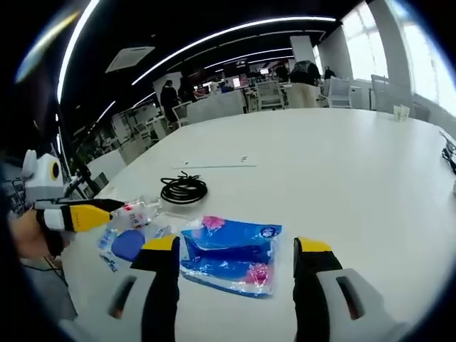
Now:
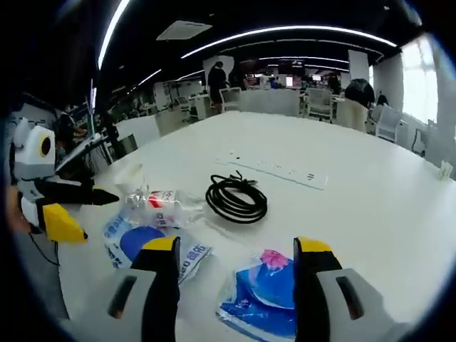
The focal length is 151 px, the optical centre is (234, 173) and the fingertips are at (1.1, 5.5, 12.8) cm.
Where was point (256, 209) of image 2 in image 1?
[198, 192]
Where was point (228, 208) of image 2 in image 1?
[176, 197]
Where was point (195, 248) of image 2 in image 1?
[159, 230]
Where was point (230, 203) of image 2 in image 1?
[177, 193]
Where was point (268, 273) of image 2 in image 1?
[209, 232]
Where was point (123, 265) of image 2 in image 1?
[117, 264]
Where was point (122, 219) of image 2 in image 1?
[109, 231]
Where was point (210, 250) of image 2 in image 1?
[168, 228]
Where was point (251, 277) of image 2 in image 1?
[197, 237]
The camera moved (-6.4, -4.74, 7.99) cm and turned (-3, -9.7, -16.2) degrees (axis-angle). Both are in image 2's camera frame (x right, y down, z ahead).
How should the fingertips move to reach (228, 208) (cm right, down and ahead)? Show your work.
Match in image 1: (176, 197)
Lens distortion: small
Corrected for the turn = (176, 197) rotated by (3, 9.7, 16.2) degrees = (201, 175)
Parallax in y = 175 - 208 = -33 px
Pixels from centre = 175 - 173 = 2 px
Depth = (focal length * move down - pixels from centre * move ahead) / parallax = (151 * (-4.74) - 2 * 7.99) / (-33) = (-715.74 - 15.98) / (-33) = -731.72 / (-33) = 22.2 cm
Right of the camera: about -1.0 cm
Down from the camera: about 5.3 cm
Offset = (right, down, depth) - fingertips = (-1.0, 5.3, 22.2) - (1.1, 5.5, 12.8) = (-2.1, -0.2, 9.4) cm
Between the fingers? no
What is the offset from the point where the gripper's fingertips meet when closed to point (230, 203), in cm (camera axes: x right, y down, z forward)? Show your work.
Match in image 1: (177, 193)
Lens distortion: small
Corrected for the turn = (177, 193) rotated by (3, 9.7, 16.2) degrees = (203, 172)
Parallax in y = 172 - 203 = -31 px
Pixels from centre = 172 - 173 = -1 px
Depth = (focal length * move down - pixels from centre * move ahead) / parallax = (151 * (-4.74) - (-1) * 7.99) / (-31) = (-715.74 - (-7.99)) / (-31) = -707.75 / (-31) = 22.8 cm
Right of the camera = (x - centre x) * depth / focal length = (230 - 234) * 22.8 / 151 = -0.6 cm
Down from the camera = (y - centre y) * depth / focal length = (203 - 173) * 22.8 / 151 = 4.5 cm
Offset = (right, down, depth) - fingertips = (-0.6, 4.5, 22.8) - (1.1, 5.5, 12.8) = (-1.7, -1.0, 10.0) cm
Between the fingers? no
